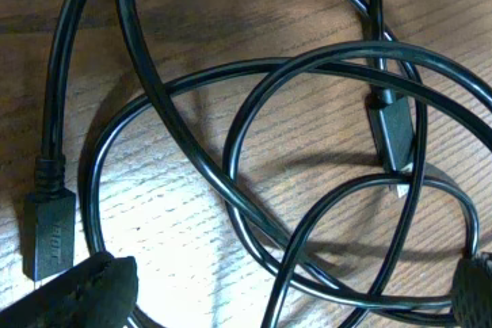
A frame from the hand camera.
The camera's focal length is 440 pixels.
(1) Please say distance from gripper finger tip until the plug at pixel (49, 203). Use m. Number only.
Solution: 0.063
